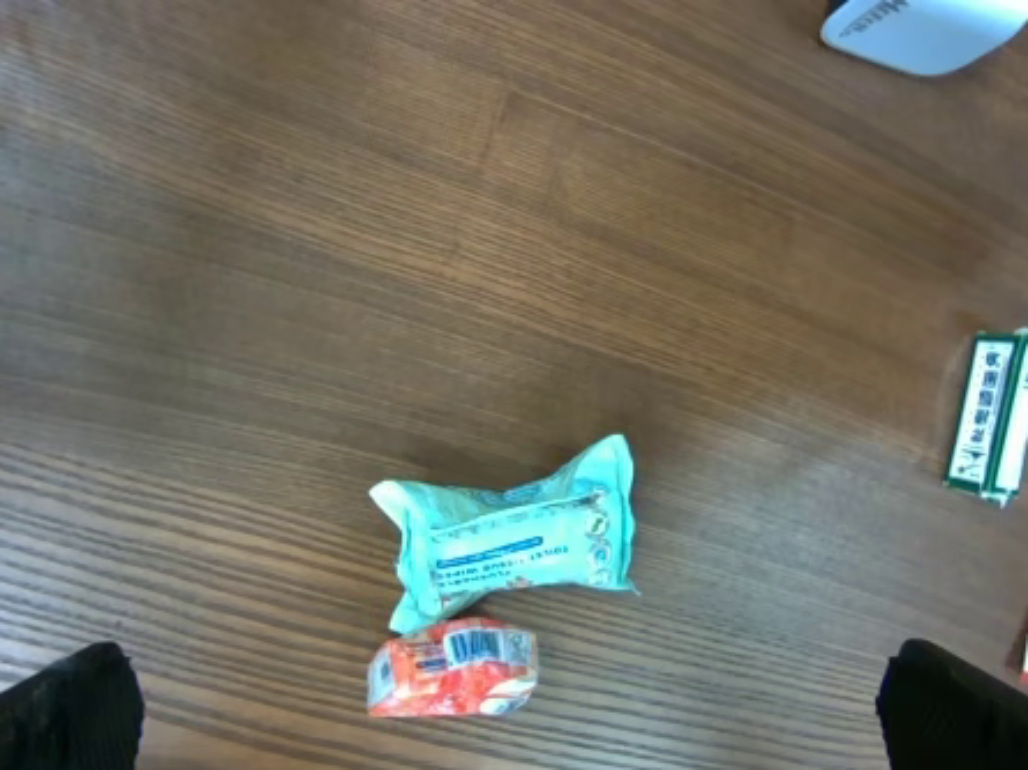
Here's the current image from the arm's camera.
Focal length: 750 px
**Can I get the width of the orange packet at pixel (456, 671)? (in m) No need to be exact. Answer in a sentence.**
A grasp on the orange packet at pixel (456, 671) requires a jaw opening of about 0.04 meters.

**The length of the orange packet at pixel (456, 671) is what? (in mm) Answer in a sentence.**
The span of the orange packet at pixel (456, 671) along its longest direction is 75 millimeters.

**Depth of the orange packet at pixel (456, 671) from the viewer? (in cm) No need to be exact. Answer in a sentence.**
Seen from the camera, the orange packet at pixel (456, 671) lies at a depth of 33 centimeters.

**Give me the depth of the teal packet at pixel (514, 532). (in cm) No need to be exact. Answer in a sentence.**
Looking through the camera, the teal packet at pixel (514, 532) is about 33 centimeters away.

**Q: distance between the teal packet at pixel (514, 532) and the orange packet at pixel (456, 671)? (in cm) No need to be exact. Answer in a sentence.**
Going straight from the teal packet at pixel (514, 532) to the orange packet at pixel (456, 671) covers 7 centimeters.

